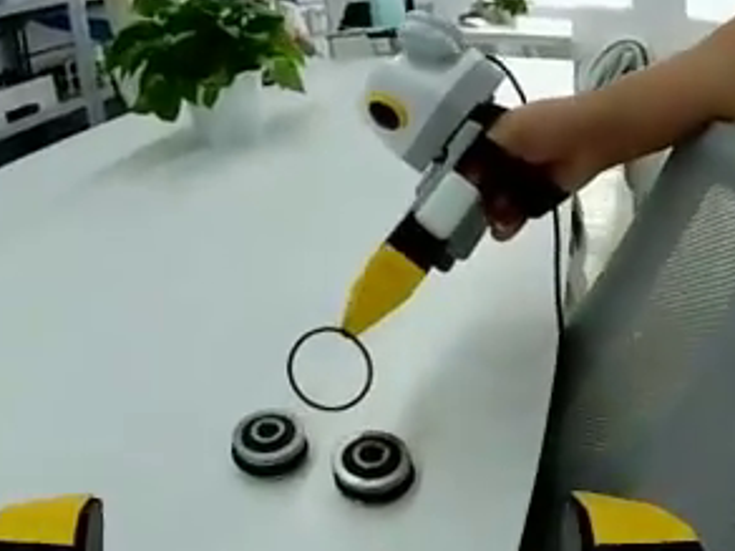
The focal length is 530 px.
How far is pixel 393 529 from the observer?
0.812 feet

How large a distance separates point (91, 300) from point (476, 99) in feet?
1.285

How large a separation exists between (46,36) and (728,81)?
320.9 centimetres

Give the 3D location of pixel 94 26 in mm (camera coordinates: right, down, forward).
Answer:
(-1594, -1451, 2575)

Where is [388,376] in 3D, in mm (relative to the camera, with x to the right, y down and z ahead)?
(14, 68, 354)

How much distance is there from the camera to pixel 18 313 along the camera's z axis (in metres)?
0.447

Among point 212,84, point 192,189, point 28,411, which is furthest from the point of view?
point 212,84

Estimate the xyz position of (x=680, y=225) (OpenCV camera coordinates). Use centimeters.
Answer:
(19.7, -3.0, 29.3)

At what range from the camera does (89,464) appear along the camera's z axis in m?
0.285

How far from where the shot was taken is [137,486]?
0.272 m

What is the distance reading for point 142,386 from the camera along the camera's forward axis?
0.352 metres

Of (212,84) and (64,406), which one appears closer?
(64,406)

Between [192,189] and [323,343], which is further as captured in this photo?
[192,189]

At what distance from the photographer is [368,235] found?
0.547m

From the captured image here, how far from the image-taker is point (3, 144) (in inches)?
88.98

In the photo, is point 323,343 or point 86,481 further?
point 323,343

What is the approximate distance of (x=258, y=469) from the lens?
0.893 ft

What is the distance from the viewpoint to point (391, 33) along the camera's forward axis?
80.09 inches

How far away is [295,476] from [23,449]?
0.192m

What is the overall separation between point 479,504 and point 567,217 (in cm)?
39.1

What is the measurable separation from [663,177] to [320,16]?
4766 millimetres

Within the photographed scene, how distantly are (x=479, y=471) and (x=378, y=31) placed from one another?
81.27 inches

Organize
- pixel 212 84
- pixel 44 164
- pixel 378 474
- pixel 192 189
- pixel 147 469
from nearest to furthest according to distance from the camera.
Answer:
pixel 378 474, pixel 147 469, pixel 192 189, pixel 212 84, pixel 44 164
